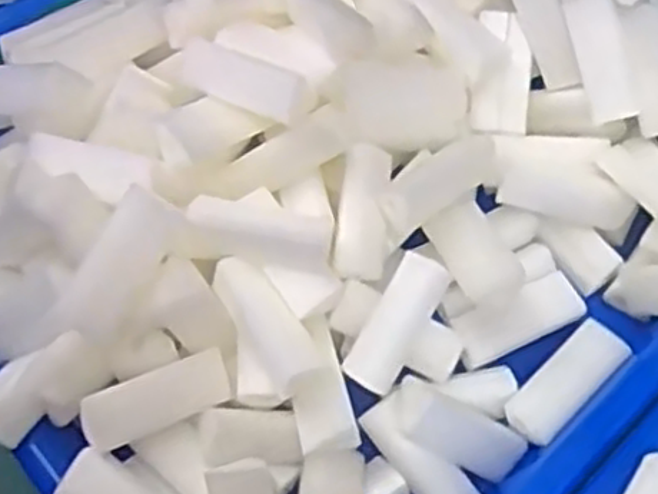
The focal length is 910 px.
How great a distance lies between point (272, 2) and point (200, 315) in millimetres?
117

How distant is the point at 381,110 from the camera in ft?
1.02

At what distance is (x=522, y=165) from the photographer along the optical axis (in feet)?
1.09

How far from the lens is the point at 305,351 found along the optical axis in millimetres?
291

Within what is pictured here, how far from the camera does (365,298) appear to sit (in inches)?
12.23

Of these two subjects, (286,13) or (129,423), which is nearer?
(129,423)

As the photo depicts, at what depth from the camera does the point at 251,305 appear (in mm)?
296

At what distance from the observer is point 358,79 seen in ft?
1.00

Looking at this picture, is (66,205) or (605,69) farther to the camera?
(605,69)

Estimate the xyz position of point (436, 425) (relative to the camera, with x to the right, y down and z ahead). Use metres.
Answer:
(0.035, 0.057, 0.298)

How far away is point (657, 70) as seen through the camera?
12.42 inches

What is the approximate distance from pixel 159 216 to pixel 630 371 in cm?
16.0

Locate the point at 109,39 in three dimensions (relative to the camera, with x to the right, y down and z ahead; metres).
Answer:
(-0.081, -0.076, 0.330)

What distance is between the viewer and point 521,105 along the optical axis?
33.7 cm

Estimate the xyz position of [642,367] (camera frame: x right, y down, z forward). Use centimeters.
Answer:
(10.2, 3.9, 30.1)

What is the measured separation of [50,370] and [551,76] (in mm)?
201

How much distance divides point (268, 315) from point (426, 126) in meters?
0.09

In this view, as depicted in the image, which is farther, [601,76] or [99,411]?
[601,76]

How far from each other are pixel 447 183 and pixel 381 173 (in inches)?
0.97

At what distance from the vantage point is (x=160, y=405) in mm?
290

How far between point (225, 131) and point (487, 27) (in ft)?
0.35
